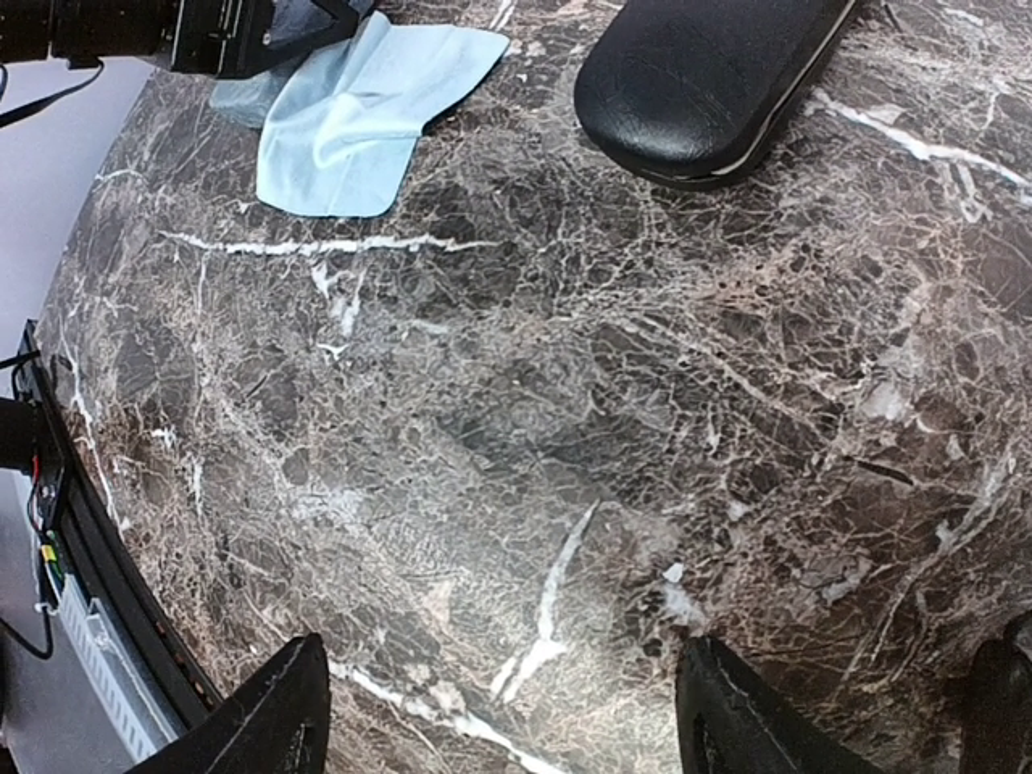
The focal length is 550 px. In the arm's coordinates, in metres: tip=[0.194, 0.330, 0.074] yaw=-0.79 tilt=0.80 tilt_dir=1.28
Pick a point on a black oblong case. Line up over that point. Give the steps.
Black oblong case: pixel (689, 84)
Going straight down, the gripper lands at: (602, 611)
Error right in the picture ≈ 0.045 m
Error up in the picture ≈ 0.144 m
Picture right, in the arm's axes = (cos(yaw), sin(yaw)) = (cos(-0.79), sin(-0.79)) = (0.704, -0.710)
Picture up, in the arm's axes = (-sin(yaw), cos(yaw)) = (0.710, 0.704)
Move = error right × picture right + error up × picture up = 0.045 × (0.704, -0.710) + 0.144 × (0.710, 0.704) = (0.134, 0.069) m
New position = tip + move = (0.194, 0.330) + (0.134, 0.069) = (0.328, 0.399) m
Length of the move = √(0.134² + 0.069²) = 0.151 m
Lined up before moving (within 0.02 m)? 0.151 ≥ 0.02, so no
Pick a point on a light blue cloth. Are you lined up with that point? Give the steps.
Light blue cloth: pixel (345, 121)
Going straight down, the gripper lands at: (602, 611)
Error right in the picture ≈ -0.103 m
Error up in the picture ≈ 0.201 m
Picture right, in the arm's axes = (cos(yaw), sin(yaw)) = (cos(-0.79), sin(-0.79)) = (0.704, -0.710)
Picture up, in the arm's axes = (-sin(yaw), cos(yaw)) = (0.710, 0.704)
Move = error right × picture right + error up × picture up = -0.103 × (0.704, -0.710) + 0.201 × (0.710, 0.704) = (0.070, 0.215) m
New position = tip + move = (0.194, 0.330) + (0.070, 0.215) = (0.264, 0.545) m
Length of the move = √(0.070² + 0.215²) = 0.226 m
Lined up (within 0.02 m)? 0.226 ≥ 0.02, so no
